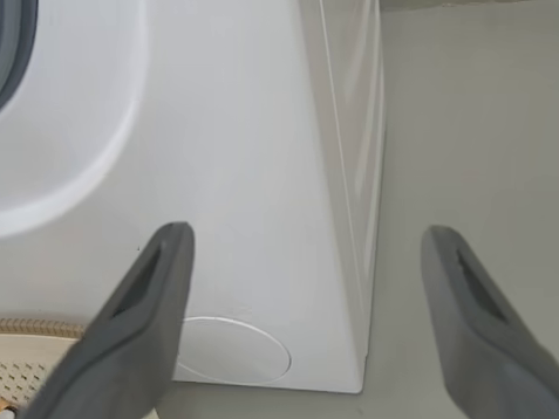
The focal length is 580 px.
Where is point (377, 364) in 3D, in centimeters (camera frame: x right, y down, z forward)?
(8.5, 13.3, 51.5)

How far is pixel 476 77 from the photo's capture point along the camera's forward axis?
0.793 metres

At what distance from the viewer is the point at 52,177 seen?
371 millimetres

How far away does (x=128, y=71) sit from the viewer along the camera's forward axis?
0.953 feet

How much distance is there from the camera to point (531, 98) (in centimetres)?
74.1

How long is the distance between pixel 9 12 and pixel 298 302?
24.5 centimetres

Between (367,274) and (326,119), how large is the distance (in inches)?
8.49

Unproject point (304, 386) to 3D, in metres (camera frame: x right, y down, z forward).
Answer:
(0.020, 0.141, 0.481)

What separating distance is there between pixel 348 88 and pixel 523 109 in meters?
0.457

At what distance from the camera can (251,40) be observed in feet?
0.822

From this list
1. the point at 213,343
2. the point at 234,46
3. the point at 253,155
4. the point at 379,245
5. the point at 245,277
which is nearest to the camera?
the point at 234,46

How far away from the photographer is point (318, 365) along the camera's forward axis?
1.475ft

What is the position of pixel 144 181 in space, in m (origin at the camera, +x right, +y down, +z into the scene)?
(-0.078, -0.016, 0.335)

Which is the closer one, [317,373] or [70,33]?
[70,33]

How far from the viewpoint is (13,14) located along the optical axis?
0.927 feet

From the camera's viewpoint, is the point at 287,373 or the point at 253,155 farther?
the point at 287,373

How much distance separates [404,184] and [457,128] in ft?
0.407

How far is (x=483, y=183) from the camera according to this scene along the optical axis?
2.124 feet

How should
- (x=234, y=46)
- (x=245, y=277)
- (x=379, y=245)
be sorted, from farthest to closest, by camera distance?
1. (x=379, y=245)
2. (x=245, y=277)
3. (x=234, y=46)

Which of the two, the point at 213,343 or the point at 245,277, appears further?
the point at 213,343

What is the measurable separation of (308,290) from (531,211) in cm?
33.9

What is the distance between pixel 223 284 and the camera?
1.297 ft

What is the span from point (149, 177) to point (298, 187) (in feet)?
0.284
